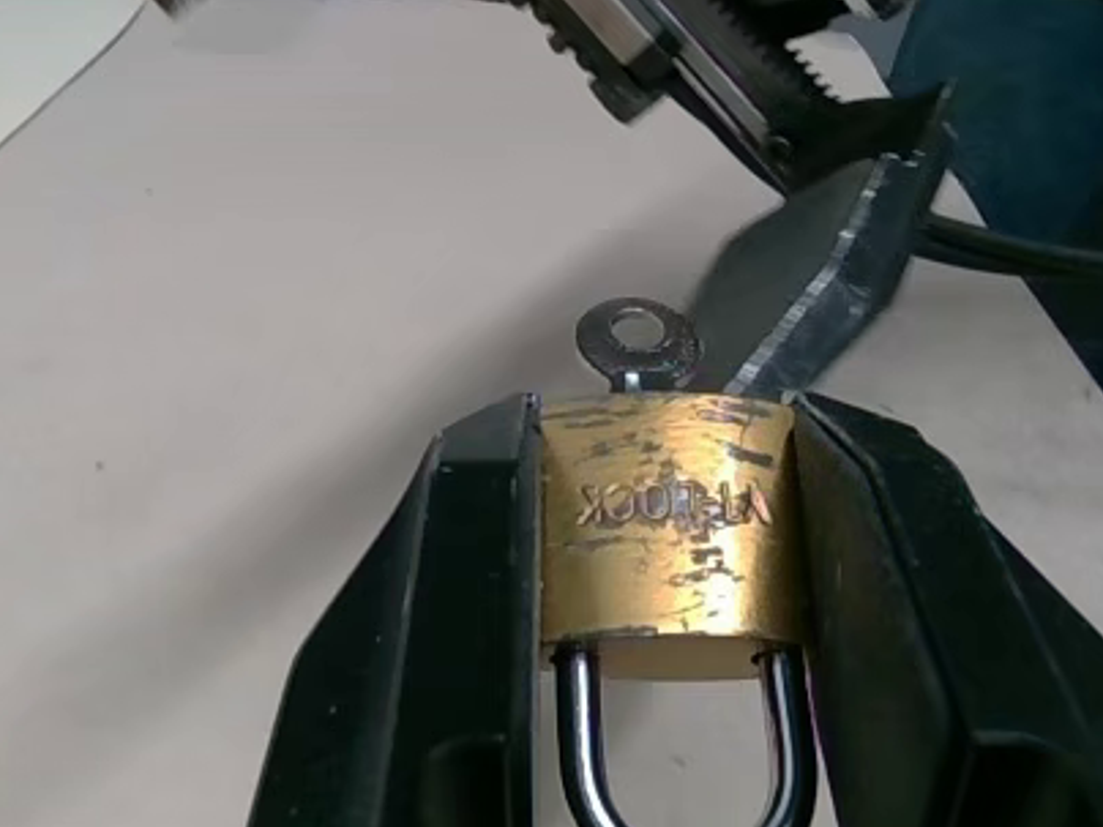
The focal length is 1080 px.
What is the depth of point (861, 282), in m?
0.114
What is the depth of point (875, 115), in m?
0.146
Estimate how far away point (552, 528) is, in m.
0.086
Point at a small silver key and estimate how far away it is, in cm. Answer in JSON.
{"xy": [640, 342], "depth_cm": 10.9}
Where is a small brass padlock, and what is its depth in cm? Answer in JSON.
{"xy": [672, 558], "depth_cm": 8.3}
